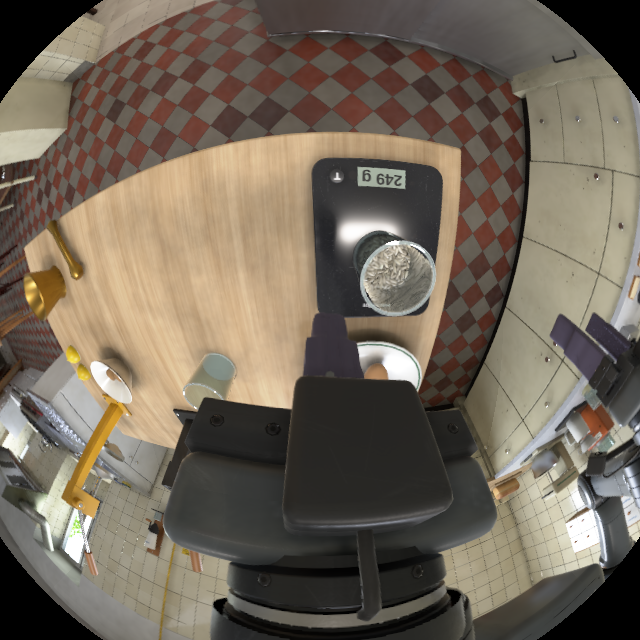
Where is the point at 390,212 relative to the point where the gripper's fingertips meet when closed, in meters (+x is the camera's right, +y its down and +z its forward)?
(0.083, -0.142, 0.103)

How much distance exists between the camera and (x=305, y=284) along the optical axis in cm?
33.1

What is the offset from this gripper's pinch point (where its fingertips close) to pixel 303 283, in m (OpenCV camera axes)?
(-0.028, -0.060, 0.172)

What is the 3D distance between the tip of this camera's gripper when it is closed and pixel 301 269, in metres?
0.182

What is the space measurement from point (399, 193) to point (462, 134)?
117.7 cm

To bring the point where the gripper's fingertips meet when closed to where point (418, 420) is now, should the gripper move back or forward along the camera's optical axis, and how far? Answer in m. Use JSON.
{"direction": "back", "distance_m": 0.113}

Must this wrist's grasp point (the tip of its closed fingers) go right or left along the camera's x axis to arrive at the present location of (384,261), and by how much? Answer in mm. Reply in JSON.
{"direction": "right", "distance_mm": 71}

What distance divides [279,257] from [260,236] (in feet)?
0.130

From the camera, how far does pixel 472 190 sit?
3.100 ft

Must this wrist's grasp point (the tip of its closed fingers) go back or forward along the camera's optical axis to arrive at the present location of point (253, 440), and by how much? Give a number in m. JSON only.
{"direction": "back", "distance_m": 0.099}

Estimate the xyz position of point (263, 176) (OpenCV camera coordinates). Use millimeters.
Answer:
(-72, -183, 252)

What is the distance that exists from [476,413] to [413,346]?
170.2 centimetres

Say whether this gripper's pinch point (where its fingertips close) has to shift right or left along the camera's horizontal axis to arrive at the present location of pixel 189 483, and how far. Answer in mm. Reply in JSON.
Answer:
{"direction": "left", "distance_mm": 38}

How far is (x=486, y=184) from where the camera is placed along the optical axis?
0.915 meters

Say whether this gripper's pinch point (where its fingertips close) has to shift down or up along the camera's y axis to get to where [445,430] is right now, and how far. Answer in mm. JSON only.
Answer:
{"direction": "down", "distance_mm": 31}

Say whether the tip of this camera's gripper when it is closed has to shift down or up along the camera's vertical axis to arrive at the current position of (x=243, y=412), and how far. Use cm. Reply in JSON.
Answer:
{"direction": "down", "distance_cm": 2.2}

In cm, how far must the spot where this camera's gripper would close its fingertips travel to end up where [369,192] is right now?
19.3

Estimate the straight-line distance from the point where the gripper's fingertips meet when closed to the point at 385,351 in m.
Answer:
0.233

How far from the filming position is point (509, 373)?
115.0 centimetres

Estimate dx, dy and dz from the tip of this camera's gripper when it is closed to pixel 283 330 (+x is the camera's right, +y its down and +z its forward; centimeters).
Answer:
(-6.4, 1.0, 21.3)
